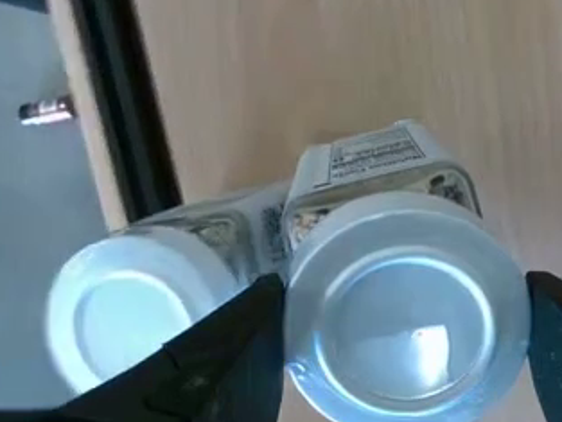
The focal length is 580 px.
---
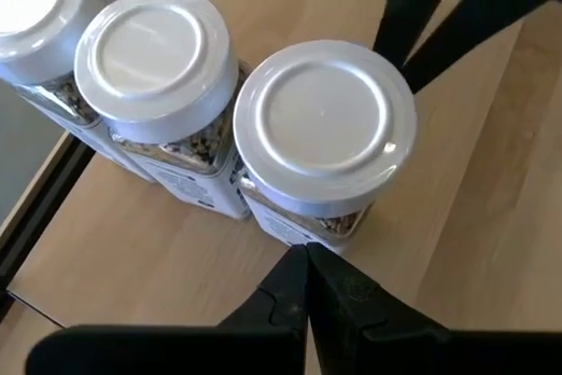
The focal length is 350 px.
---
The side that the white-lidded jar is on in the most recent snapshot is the left.
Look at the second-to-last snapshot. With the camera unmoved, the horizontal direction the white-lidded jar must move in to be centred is left.
